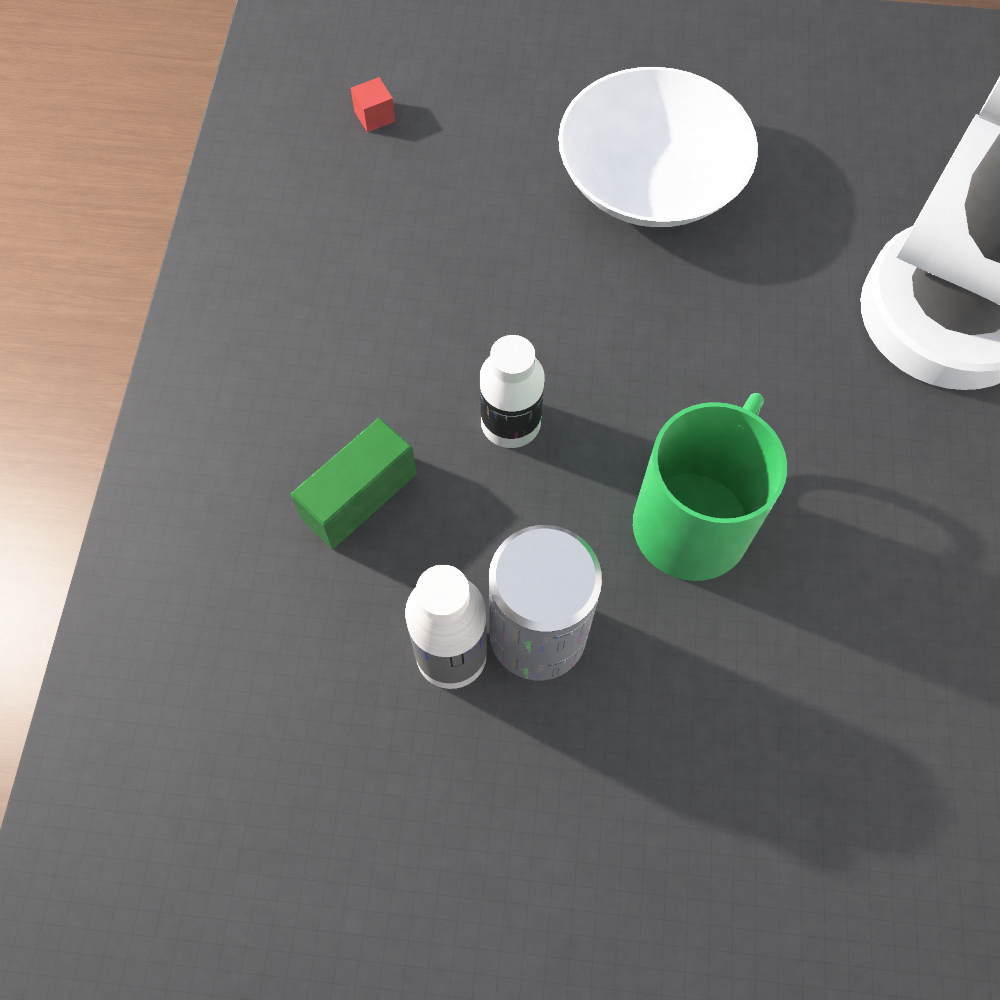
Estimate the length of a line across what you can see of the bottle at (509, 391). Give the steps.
Actual size ≈ 4.3 cm
Edge pixels: (480, 391), (543, 391)
Size in pixels = 543 − 480 = 63 px
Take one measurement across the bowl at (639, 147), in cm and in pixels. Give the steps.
Actual size ≈ 15.8 cm
Edge pixels: (559, 147), (757, 147)
Size in pixels = 757 − 559 = 198 px
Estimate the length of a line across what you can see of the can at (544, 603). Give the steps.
Actual size ≈ 6.2 cm
Edge pixels: (489, 603), (596, 603)
Size in pixels = 596 − 489 = 107 px
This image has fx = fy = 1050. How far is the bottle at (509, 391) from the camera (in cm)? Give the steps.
Distance = focal length × actual size ÷ size in pixels = 1050 × 4.3 ÷ 63 = 71.7 cm
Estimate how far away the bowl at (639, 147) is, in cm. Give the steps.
Distance = focal length × actual size ÷ size in pixels = 1050 × 15.8 ÷ 198 = 83.8 cm
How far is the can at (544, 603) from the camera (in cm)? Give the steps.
Distance = focal length × actual size ÷ size in pixels = 1050 × 6.2 ÷ 107 = 60.8 cm
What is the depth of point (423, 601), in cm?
59.2
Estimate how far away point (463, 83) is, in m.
0.925
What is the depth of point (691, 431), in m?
0.704
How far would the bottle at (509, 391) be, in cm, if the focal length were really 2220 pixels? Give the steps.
Distance = focal length × actual size ÷ size in pixels = 2220 × 4.3 ÷ 63 = 151.5 cm
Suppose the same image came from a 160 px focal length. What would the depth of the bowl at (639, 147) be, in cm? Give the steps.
Distance = focal length × actual size ÷ size in pixels = 160 × 15.8 ÷ 198 = 12.8 cm
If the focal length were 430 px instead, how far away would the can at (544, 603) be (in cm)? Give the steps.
Distance = focal length × actual size ÷ size in pixels = 430 × 6.2 ÷ 107 = 24.9 cm
